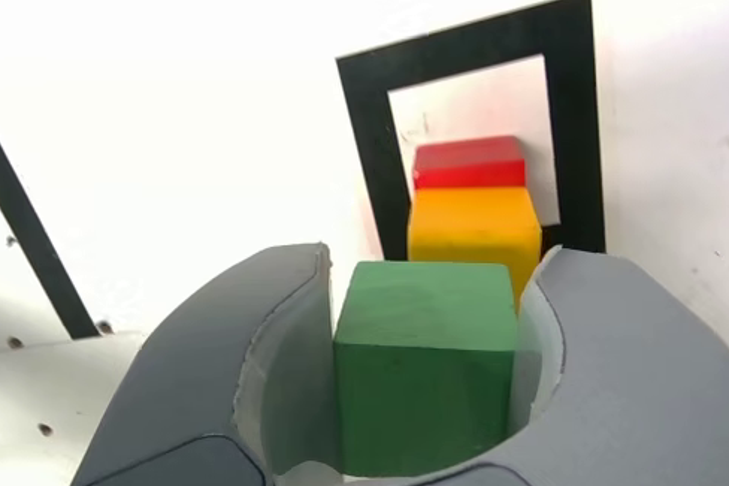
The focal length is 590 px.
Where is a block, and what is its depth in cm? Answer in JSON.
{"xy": [487, 160], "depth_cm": 21.2}
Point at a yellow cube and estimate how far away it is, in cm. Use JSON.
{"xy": [460, 223], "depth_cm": 18.9}
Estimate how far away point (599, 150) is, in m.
0.237
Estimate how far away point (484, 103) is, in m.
0.236
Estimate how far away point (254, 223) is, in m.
0.280
